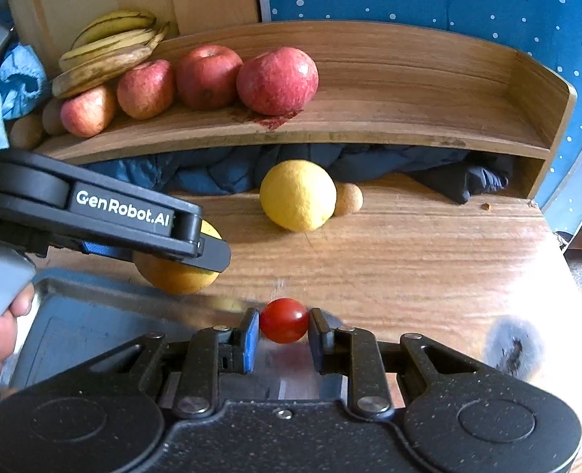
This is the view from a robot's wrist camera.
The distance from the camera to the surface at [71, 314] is 206 millimeters.
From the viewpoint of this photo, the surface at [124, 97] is 242 millimeters away.
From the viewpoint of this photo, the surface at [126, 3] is 230 millimeters away.
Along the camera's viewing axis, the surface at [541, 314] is 175 millimeters out.
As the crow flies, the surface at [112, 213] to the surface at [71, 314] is 192 millimeters.
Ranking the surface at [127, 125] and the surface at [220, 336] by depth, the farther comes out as the surface at [127, 125].
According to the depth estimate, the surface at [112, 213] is 85 millimeters from the camera.
